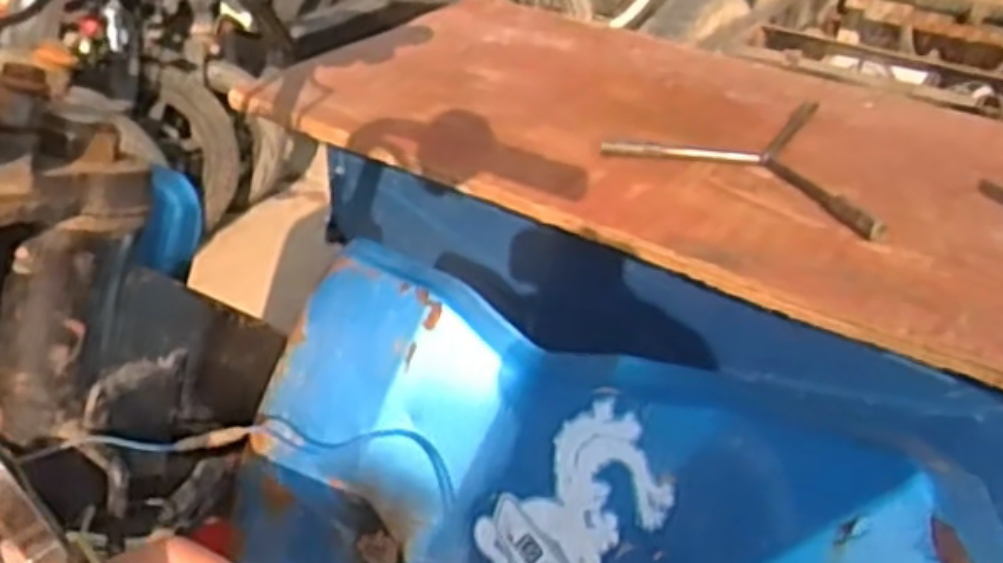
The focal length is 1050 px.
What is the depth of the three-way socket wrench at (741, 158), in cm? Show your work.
Edge pixels: (603, 142), (882, 232)
Real size parallel to the image plane ≈ 24.8 cm
Size in the image = √((882 − 603)² + (232 − 142)²) = 293 px
Depth = focal length × real size ÷ size in the image = 1050 × 24.8 ÷ 293 = 88.9 cm
